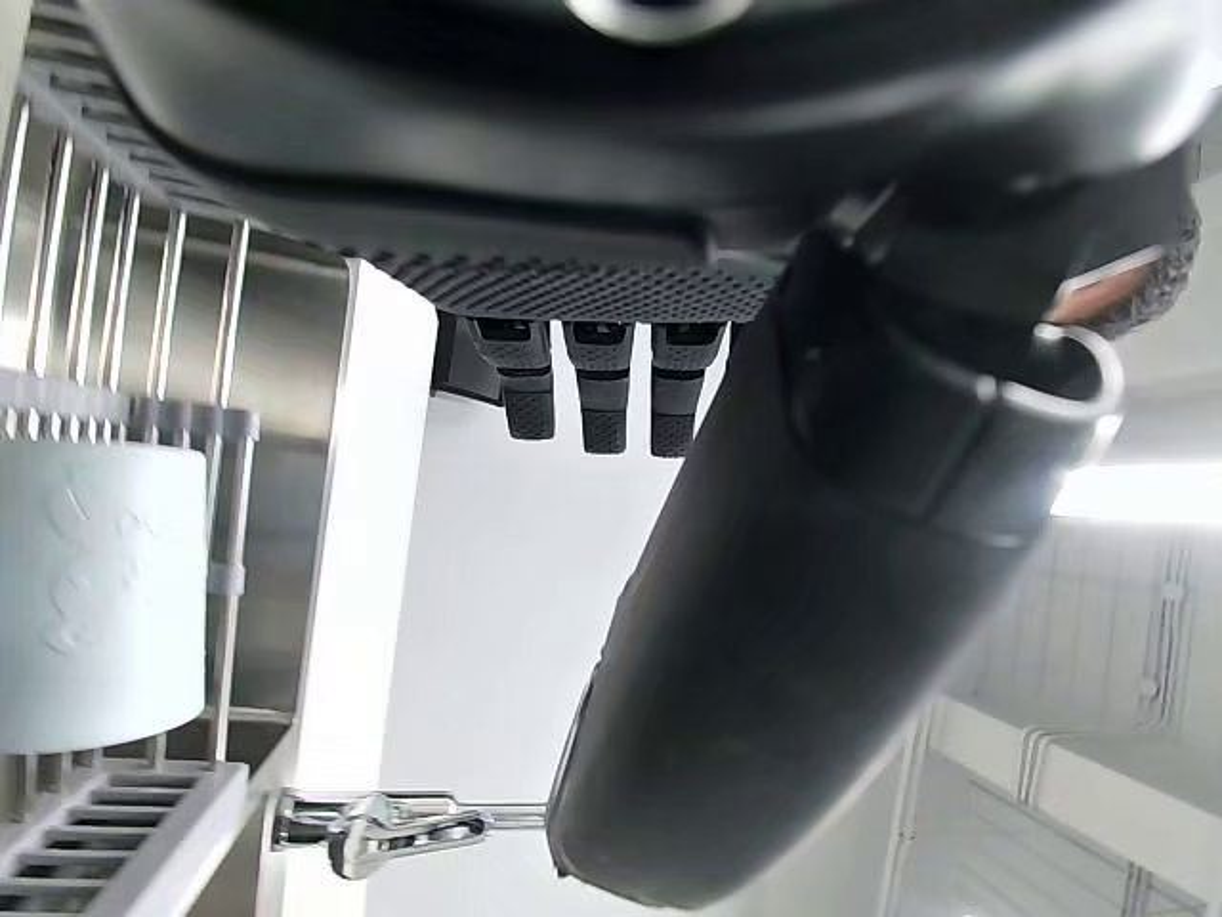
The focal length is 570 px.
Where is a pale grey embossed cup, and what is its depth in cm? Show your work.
Pixel: (104, 553)
Edges: (103, 446), (103, 746)
Span in the image = 746 − 446 = 300 px
True span ≈ 11.7 cm
Distance = focal length × true span ÷ span in the image = 570 × 11.7 ÷ 300 = 22.2 cm
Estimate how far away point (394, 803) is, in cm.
45.2
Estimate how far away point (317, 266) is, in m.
0.45
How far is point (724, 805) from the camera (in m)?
0.07
